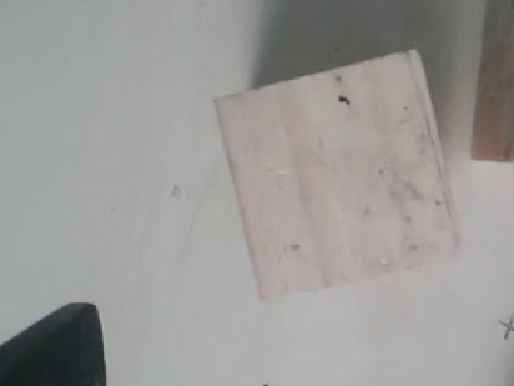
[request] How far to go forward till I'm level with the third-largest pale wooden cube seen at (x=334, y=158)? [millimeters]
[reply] About 61 mm.
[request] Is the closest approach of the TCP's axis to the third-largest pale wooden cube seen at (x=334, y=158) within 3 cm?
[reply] Yes.
